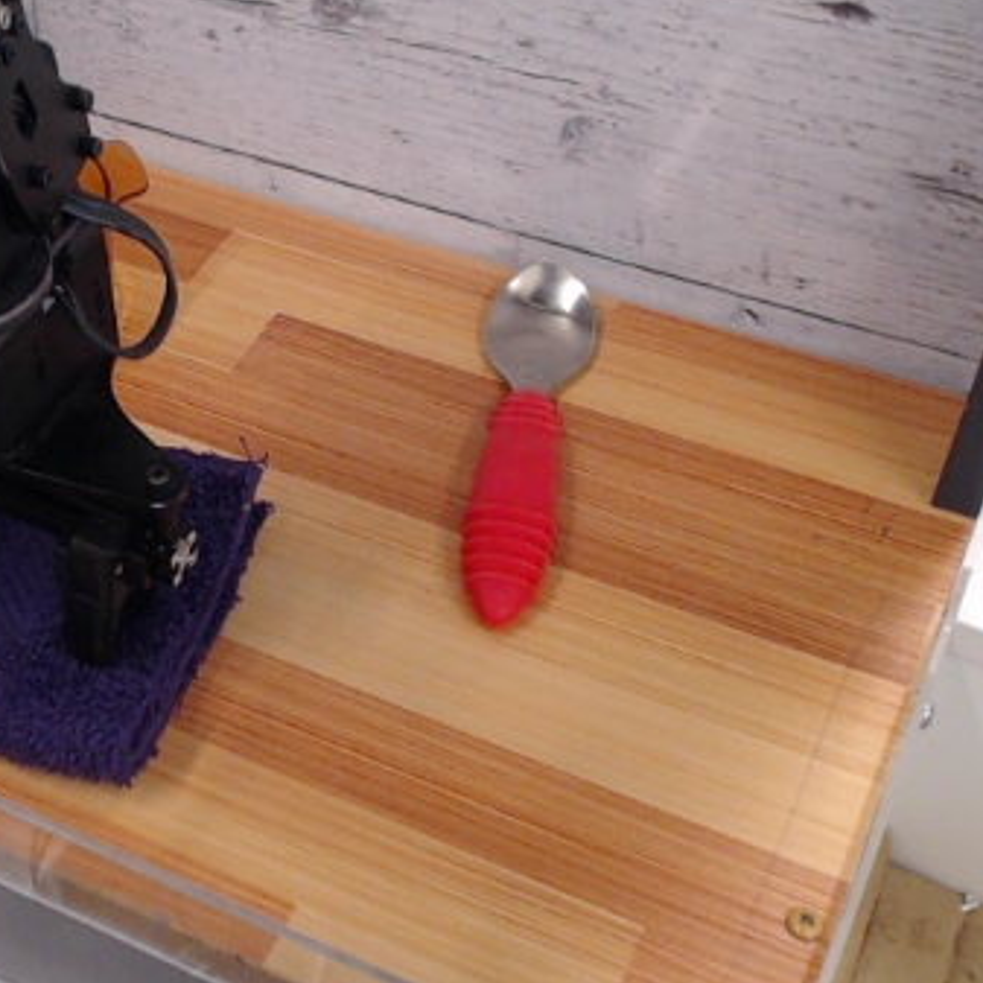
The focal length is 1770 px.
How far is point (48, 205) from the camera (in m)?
0.351
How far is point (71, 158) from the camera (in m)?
0.357
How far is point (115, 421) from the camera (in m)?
0.397
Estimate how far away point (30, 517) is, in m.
0.414
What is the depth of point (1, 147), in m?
0.326
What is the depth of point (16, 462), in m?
0.390
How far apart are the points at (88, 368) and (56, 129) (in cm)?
7.0
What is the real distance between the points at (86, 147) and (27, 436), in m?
0.065
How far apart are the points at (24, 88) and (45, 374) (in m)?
0.074
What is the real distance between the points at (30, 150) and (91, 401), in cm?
7.8
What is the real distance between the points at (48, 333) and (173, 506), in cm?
4.6
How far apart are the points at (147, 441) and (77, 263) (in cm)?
4.2
